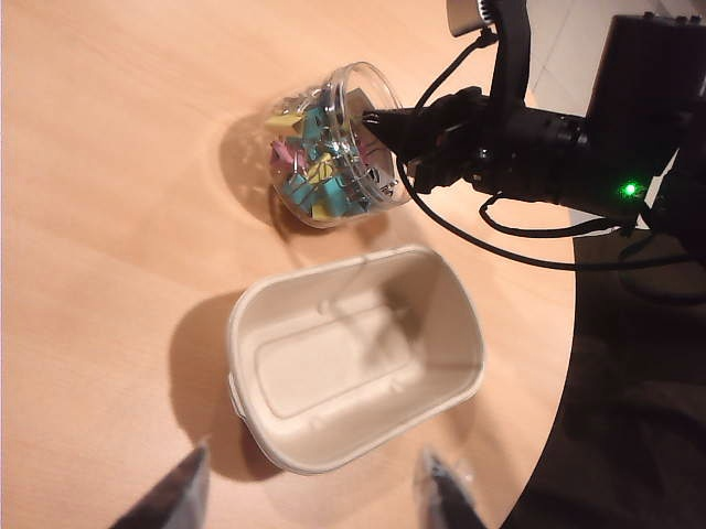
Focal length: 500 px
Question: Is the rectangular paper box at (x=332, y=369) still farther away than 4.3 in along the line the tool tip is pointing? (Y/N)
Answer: Y

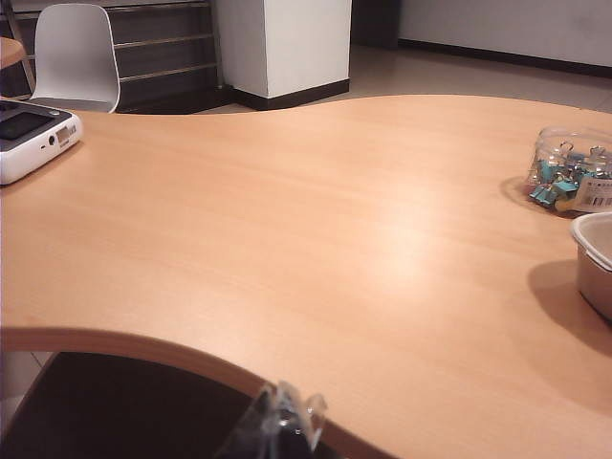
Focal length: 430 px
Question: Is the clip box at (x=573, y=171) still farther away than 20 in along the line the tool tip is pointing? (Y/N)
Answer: N

